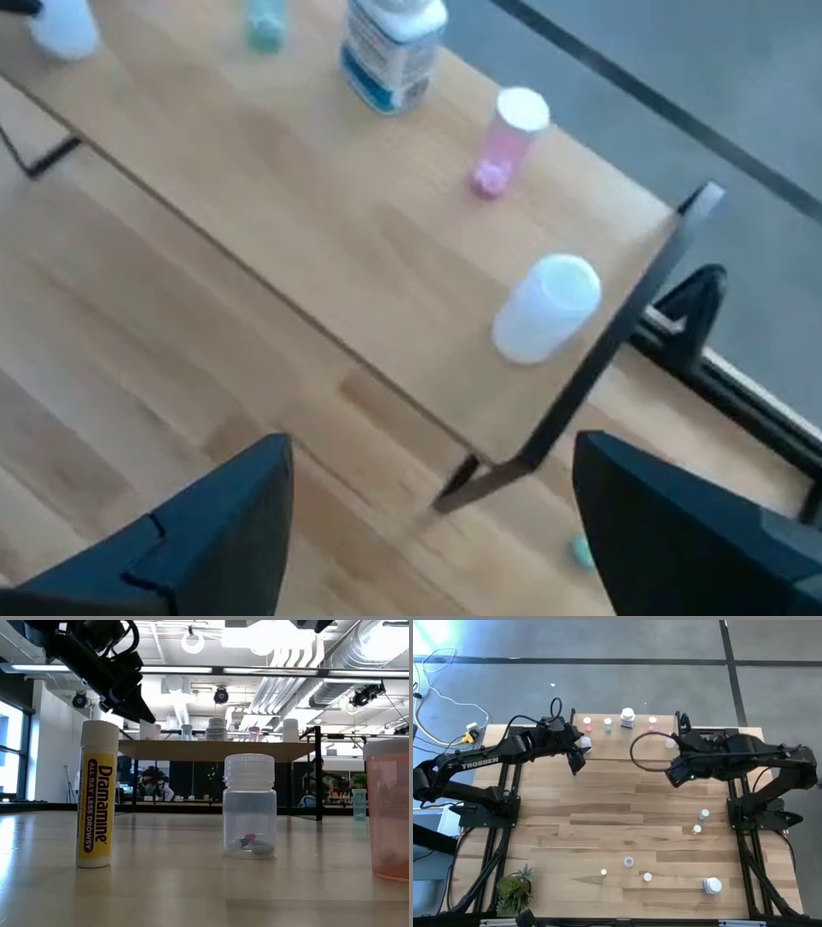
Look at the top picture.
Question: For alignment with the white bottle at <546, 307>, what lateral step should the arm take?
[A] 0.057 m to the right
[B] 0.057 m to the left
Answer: [A] 0.057 m to the right

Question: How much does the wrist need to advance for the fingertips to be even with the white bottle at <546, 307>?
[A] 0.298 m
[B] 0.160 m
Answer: [B] 0.160 m

